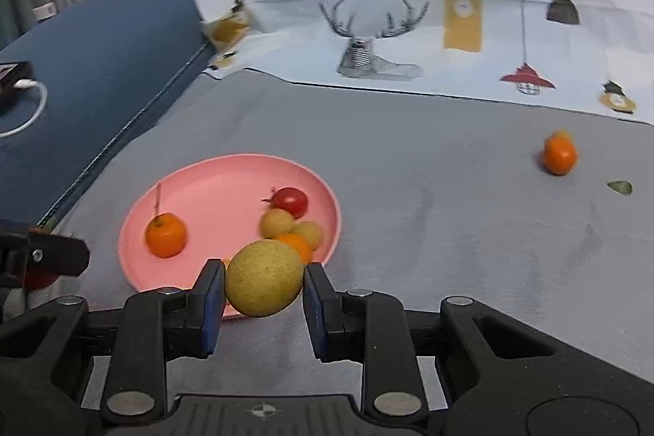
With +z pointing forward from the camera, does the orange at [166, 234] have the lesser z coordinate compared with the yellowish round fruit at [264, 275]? No
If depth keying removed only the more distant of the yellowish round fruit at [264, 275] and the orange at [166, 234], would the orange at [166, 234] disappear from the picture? Yes
